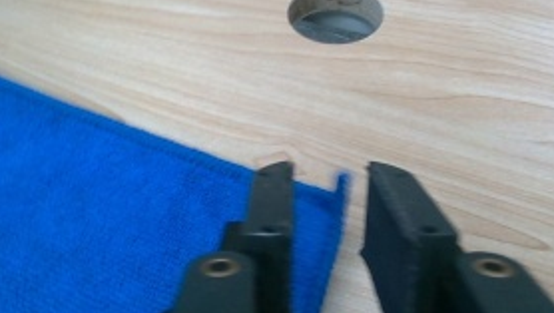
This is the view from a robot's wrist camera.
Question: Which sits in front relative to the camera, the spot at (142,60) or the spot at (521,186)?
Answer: Going with the spot at (521,186).

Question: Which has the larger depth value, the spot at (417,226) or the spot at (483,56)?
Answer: My answer is the spot at (483,56).

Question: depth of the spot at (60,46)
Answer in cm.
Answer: Around 22.5 centimeters.

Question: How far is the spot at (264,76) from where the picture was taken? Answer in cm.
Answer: About 20.4 centimeters.

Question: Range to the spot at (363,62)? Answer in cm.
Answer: Somewhere near 20.6 centimeters.

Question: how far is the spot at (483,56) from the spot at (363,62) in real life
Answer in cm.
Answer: Around 5.7 centimeters.

